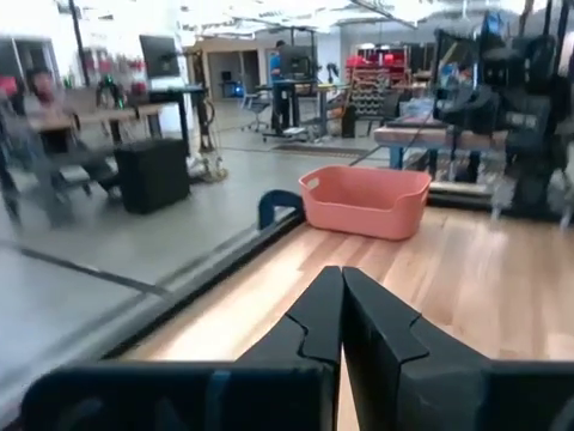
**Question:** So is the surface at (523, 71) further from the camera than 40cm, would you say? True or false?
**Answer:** true

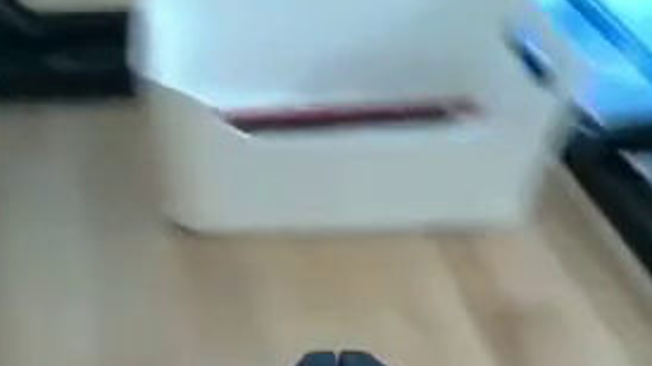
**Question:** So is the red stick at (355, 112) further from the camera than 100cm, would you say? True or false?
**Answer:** false

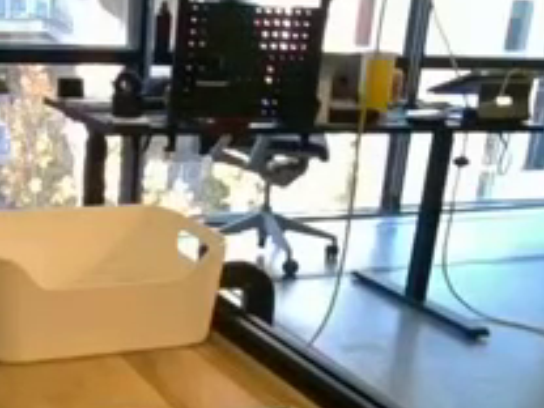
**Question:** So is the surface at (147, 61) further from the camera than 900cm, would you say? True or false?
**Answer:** false

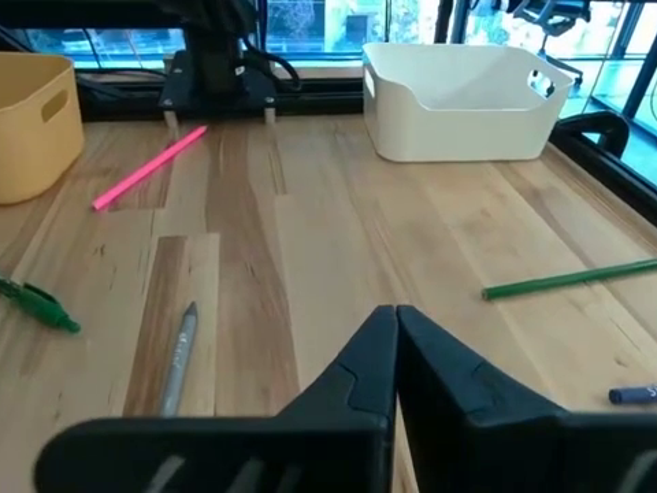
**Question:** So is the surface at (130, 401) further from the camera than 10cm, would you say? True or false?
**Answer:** true

